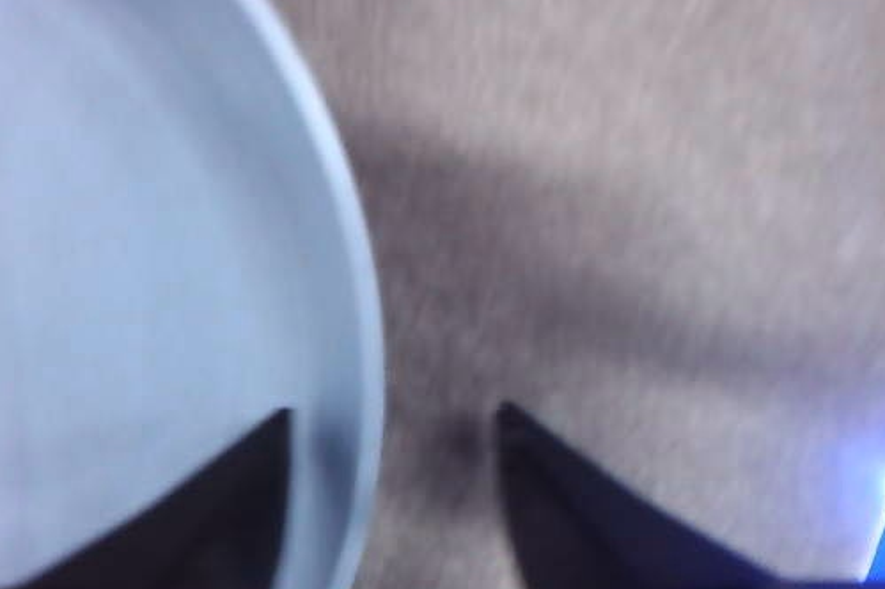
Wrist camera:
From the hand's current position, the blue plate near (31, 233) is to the left.
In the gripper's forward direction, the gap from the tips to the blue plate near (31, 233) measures 3.7 centimetres.
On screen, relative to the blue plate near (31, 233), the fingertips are lower.
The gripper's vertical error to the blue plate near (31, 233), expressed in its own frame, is 2.5 centimetres up.
